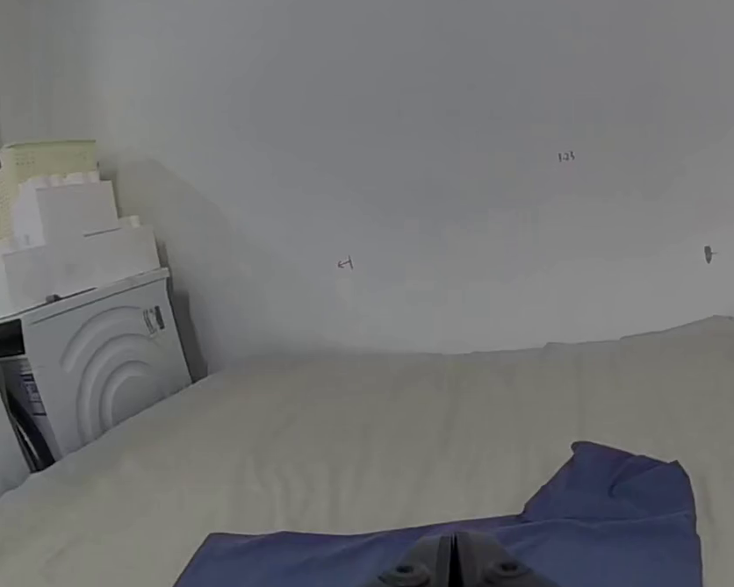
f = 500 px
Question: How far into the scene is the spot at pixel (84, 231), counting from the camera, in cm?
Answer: Close to 135.2 centimetres.

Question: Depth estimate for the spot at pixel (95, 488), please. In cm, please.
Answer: Roughly 82.9 centimetres.

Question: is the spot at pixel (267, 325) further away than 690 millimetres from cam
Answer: yes

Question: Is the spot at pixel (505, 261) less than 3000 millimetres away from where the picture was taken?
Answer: yes

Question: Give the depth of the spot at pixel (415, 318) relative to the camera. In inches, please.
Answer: Around 55.1 inches.

